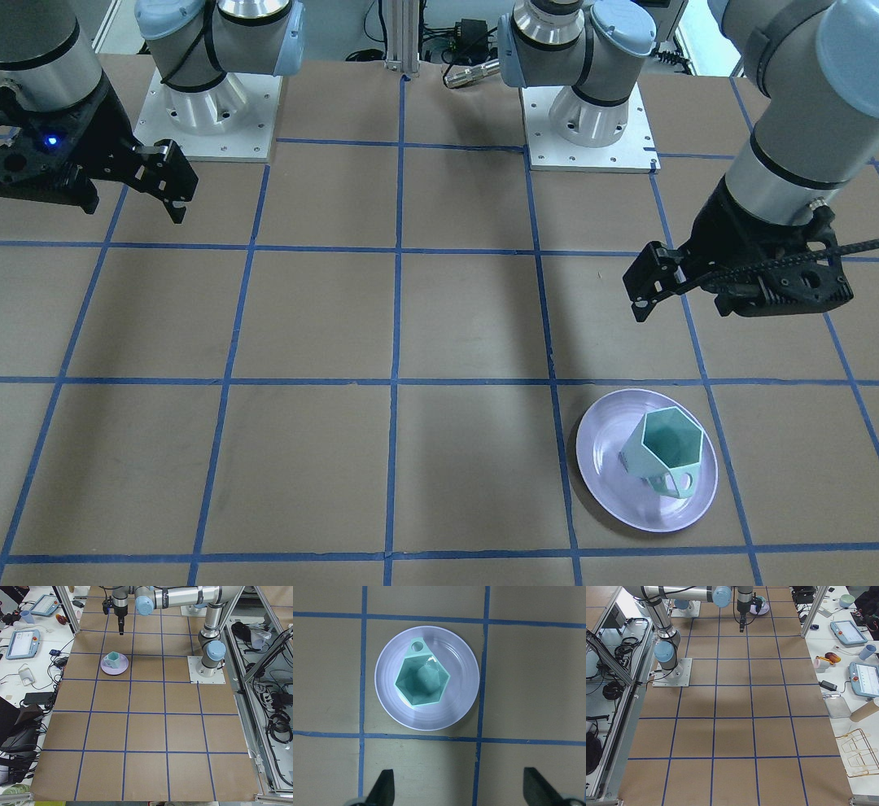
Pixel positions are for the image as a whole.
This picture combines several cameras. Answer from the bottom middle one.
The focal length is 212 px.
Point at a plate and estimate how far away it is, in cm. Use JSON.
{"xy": [458, 705], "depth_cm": 42.5}
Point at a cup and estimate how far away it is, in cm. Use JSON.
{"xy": [421, 682], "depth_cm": 42.8}
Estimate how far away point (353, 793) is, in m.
0.448
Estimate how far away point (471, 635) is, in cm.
42.7
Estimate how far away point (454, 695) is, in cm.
42.9
